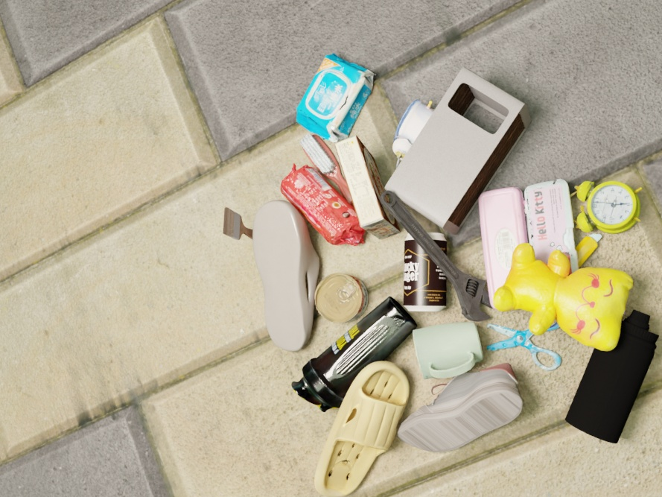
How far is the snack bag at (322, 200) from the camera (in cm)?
118.0
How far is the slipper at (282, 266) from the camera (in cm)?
119.8
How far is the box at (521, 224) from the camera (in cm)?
110.7
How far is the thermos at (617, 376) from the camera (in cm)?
105.4
